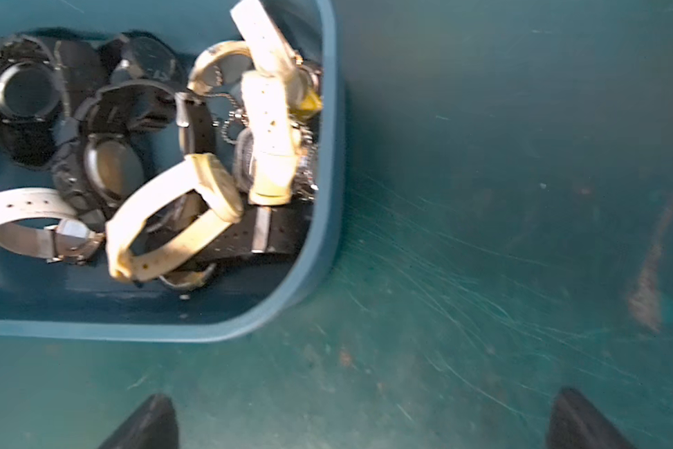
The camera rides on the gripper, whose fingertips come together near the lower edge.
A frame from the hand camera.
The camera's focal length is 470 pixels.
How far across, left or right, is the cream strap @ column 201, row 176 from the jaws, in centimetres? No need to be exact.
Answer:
Maybe 7 centimetres to the left.
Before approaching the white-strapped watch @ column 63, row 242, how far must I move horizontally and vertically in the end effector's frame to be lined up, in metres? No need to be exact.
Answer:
It's 0.15 metres to the left and 0.06 metres down.
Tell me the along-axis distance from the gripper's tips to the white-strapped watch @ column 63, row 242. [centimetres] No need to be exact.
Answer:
The white-strapped watch @ column 63, row 242 is 14 centimetres ahead.
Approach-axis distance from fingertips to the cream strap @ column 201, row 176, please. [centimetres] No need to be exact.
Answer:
The cream strap @ column 201, row 176 is 12 centimetres ahead.
